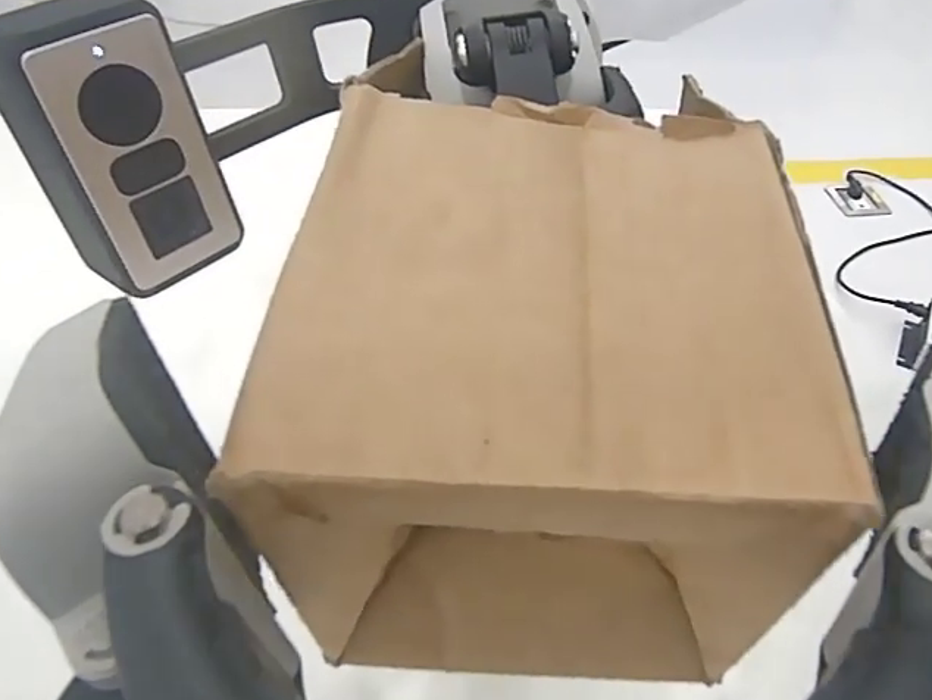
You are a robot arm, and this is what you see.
Q: Edge to edge, how wide is the cardboard at [543, 419]? Roughly is fine.
A: 80 mm.
Q: How far away does the cardboard at [543, 419] sit from the point where this was shot? Roughly is fine.
A: 89 mm.
